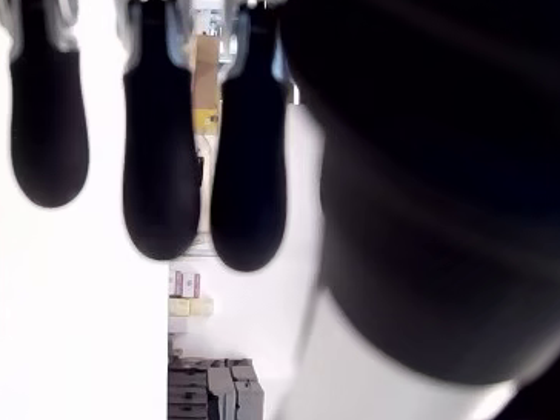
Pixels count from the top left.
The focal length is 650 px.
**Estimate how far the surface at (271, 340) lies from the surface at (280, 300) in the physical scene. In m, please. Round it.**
0.2m

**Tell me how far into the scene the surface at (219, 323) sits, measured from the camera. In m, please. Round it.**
3.5m

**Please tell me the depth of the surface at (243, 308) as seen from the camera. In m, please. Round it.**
3.5m

